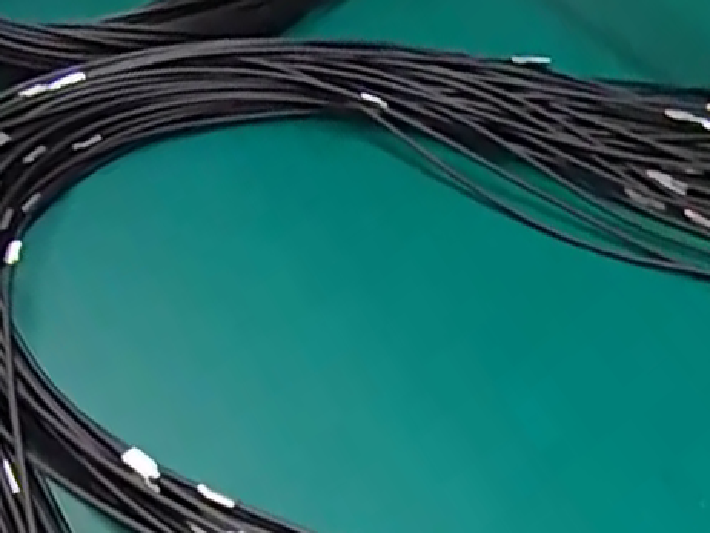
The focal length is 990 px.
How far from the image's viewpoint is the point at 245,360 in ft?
1.778

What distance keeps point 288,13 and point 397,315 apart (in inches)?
8.81

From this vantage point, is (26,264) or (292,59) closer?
(26,264)

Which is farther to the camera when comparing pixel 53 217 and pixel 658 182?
pixel 658 182

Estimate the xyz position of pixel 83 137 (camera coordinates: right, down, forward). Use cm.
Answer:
(-14.8, -7.1, 53.7)

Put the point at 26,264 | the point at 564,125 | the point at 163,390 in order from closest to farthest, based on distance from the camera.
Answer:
1. the point at 26,264
2. the point at 163,390
3. the point at 564,125

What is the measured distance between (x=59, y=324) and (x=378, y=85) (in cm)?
23.1

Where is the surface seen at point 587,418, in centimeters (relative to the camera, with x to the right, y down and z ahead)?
(14.8, 9.7, 64.3)

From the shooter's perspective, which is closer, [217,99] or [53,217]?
[53,217]

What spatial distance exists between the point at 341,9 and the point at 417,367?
25.1cm

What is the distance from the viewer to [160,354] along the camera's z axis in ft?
1.714

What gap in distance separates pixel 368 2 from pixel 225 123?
17.0cm

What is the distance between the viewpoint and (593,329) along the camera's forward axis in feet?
2.041

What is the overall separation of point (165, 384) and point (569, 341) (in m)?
0.253

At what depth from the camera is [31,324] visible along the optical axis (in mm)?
480

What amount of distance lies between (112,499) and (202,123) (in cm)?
24.9

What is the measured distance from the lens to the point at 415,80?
58.7 cm

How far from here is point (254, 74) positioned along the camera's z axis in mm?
570

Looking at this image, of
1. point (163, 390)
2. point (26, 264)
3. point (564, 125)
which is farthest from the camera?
point (564, 125)

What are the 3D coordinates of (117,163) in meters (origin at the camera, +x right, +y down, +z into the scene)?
(-0.132, -0.057, 0.548)

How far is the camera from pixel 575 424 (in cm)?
64.1

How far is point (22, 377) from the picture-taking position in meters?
0.416

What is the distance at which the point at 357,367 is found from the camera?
22.68 inches
